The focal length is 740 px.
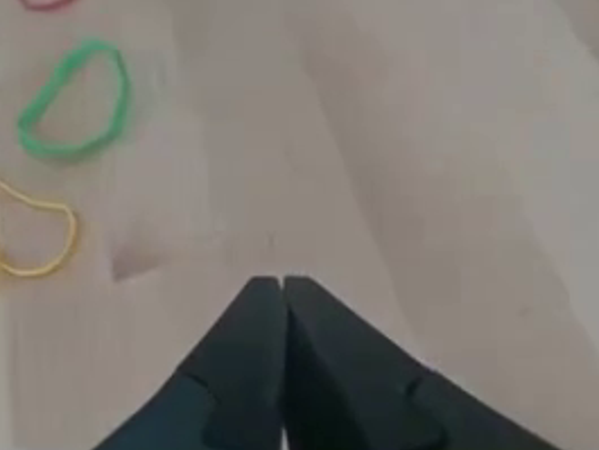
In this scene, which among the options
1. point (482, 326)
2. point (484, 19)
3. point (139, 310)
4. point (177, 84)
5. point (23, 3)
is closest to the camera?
point (482, 326)

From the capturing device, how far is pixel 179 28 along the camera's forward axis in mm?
324

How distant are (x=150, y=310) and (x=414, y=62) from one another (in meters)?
0.137

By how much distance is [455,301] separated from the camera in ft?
0.779

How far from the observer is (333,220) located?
26.1cm

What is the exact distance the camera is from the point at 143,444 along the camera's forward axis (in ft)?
0.198

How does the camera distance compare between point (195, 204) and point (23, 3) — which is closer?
point (195, 204)

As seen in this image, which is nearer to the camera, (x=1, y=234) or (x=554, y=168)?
(x=554, y=168)

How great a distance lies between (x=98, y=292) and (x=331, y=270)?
0.088 metres

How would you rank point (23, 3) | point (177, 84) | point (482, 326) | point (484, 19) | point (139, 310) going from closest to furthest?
1. point (482, 326)
2. point (139, 310)
3. point (484, 19)
4. point (177, 84)
5. point (23, 3)

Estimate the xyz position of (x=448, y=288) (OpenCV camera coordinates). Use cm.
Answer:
(4.6, 2.0, 24.0)

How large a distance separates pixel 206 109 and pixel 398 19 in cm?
8.5

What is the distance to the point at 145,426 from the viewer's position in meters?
0.064

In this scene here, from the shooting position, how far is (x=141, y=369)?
0.250 meters

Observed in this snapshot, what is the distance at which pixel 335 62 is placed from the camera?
0.964 feet

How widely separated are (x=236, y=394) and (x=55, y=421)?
0.659 ft

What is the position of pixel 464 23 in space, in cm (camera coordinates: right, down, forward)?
(6.2, -7.7, 28.8)

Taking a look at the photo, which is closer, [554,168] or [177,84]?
[554,168]

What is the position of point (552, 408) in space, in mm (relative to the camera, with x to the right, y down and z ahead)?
(70, 51, 217)

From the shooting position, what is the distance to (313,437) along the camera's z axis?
0.088 metres

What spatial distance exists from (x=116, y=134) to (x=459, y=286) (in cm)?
15.3

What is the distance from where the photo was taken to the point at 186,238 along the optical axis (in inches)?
10.67
